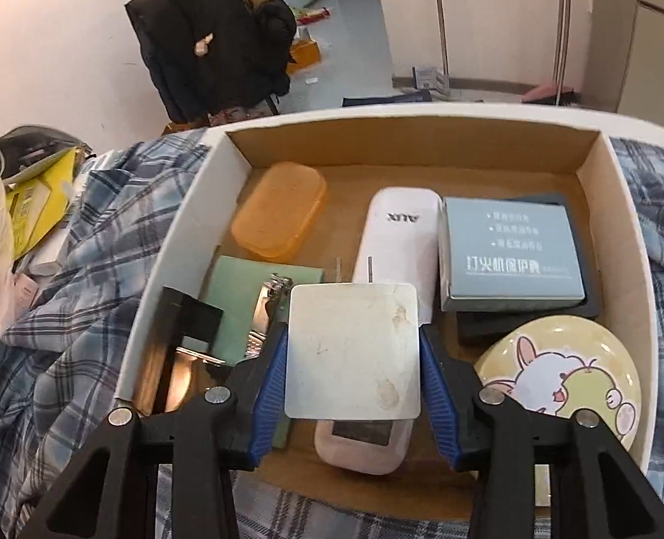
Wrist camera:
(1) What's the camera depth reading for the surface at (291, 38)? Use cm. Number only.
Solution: 107.4
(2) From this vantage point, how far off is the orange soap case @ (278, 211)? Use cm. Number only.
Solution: 19.0
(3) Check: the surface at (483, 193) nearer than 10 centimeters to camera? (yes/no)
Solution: no
